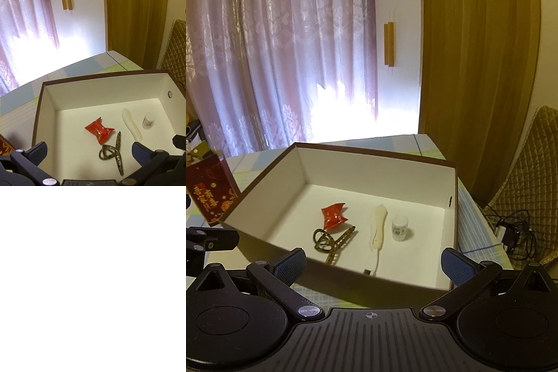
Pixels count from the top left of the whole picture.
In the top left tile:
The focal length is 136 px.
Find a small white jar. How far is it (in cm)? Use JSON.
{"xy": [148, 120], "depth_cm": 31.2}
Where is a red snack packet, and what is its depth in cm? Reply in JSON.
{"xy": [99, 129], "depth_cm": 33.0}
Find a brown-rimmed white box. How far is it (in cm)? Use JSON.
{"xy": [93, 99], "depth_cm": 38.6}
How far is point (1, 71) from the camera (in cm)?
110.2
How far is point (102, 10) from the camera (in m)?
0.48
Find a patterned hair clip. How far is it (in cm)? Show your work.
Location: (113, 151)
Endpoints: (98, 155), (120, 153)
Size in the image = sqrt((120 - 98)**2 + (155 - 153)**2) = 22 px
Physical size ~ 5.1 cm
Distance = focal length * physical size / size in the image = 136 * 5.1 / 22 = 31.5 cm
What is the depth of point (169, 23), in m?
0.65
